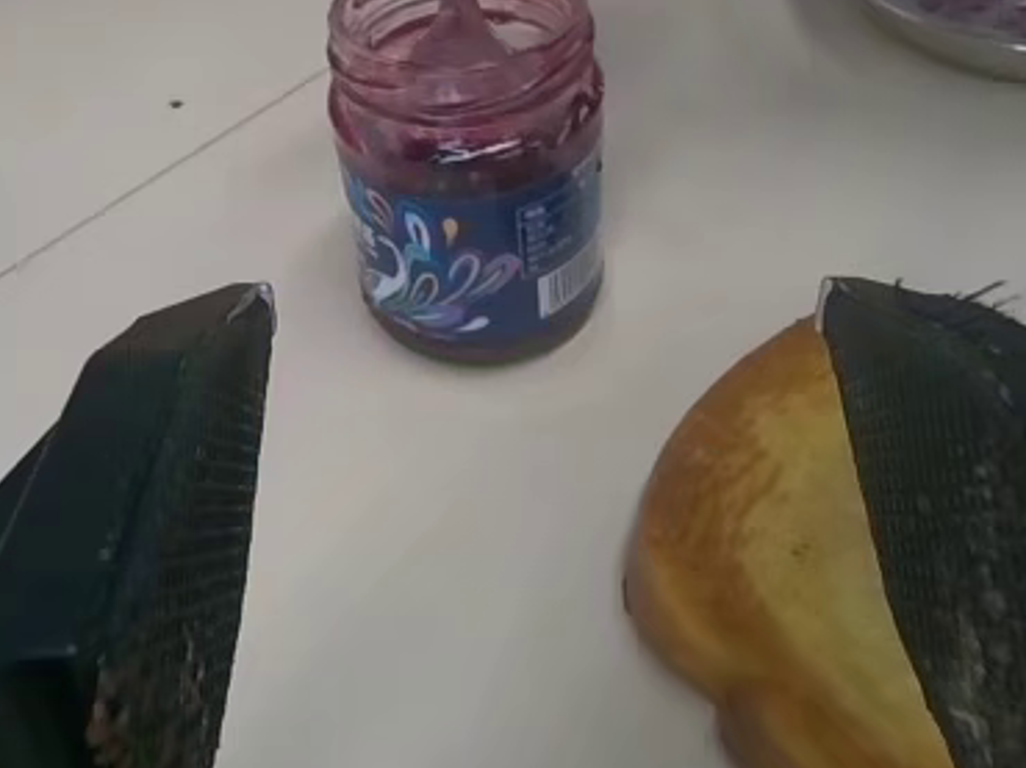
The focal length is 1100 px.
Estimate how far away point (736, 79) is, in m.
0.32
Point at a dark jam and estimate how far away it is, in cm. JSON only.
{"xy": [470, 162], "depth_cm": 20.7}
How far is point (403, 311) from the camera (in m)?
0.24
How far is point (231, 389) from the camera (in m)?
0.09
